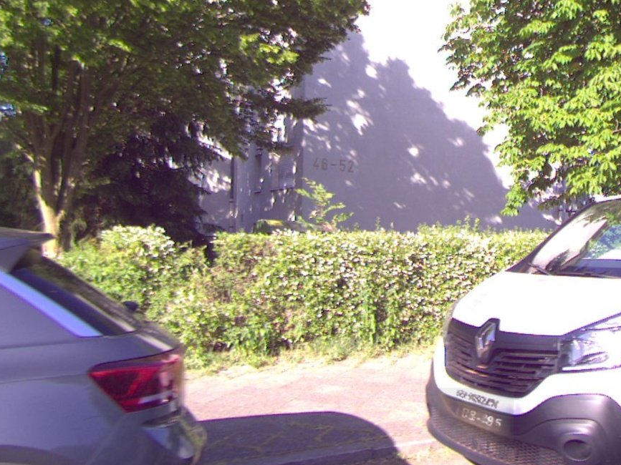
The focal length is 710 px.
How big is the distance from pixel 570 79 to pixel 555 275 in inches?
342

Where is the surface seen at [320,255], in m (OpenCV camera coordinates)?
(0.13, 0.24, 7.98)

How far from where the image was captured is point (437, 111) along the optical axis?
65.7 feet

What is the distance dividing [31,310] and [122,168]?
1521cm

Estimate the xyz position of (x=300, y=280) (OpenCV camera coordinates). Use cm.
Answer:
(-9, 51, 796)

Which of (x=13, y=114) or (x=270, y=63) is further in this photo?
(x=13, y=114)

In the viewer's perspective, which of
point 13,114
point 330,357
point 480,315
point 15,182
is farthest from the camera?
point 15,182

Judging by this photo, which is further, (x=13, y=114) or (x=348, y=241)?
(x=13, y=114)

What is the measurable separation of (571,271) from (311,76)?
1522 centimetres

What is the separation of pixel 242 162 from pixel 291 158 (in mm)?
4412

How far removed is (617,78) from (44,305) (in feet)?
34.0

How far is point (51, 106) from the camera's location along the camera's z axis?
35.2ft

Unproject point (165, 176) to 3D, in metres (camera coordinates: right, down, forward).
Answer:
(-3.35, -1.27, 17.64)

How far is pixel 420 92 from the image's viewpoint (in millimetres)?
19781

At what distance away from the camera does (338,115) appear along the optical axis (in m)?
18.9

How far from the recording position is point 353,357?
25.1ft

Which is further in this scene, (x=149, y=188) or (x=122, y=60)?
(x=149, y=188)

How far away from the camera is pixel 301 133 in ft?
60.7

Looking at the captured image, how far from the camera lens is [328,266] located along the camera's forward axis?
26.2ft

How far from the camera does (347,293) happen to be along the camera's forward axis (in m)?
8.14

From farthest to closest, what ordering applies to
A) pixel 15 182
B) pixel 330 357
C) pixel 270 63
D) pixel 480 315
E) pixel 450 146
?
pixel 450 146, pixel 15 182, pixel 270 63, pixel 330 357, pixel 480 315

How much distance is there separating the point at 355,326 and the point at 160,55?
6.19 m

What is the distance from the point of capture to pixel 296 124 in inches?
736
